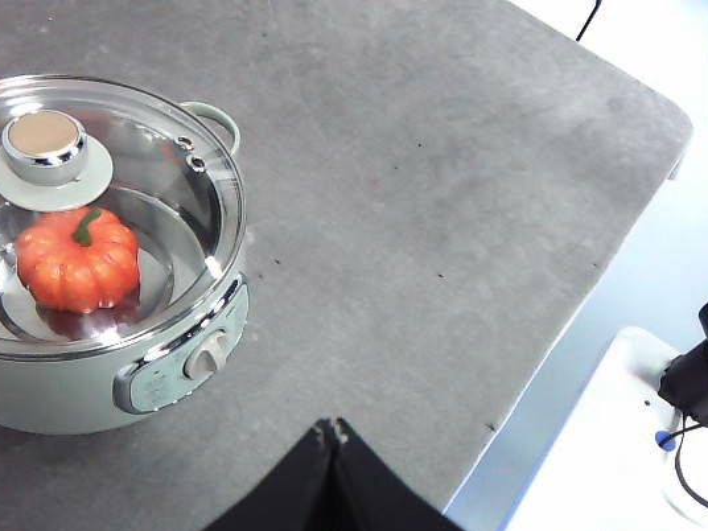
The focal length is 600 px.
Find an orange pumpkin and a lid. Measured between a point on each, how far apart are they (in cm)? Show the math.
Orange pumpkin: pixel (75, 256), depth ≈ 39.4 cm
Lid: pixel (8, 152), depth ≈ 35.3 cm
Offset in the image plane ≈ 6.1 cm
Depth offset = 39.4 - 35.3 = 4.1 cm
Distance = sqrt(offset in the image plane^2 + depth offset^2) = sqrt(6.1^2 + 4.1^2) = 7.3 cm
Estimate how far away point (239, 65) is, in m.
0.712
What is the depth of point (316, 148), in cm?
66.9
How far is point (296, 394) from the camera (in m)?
0.511
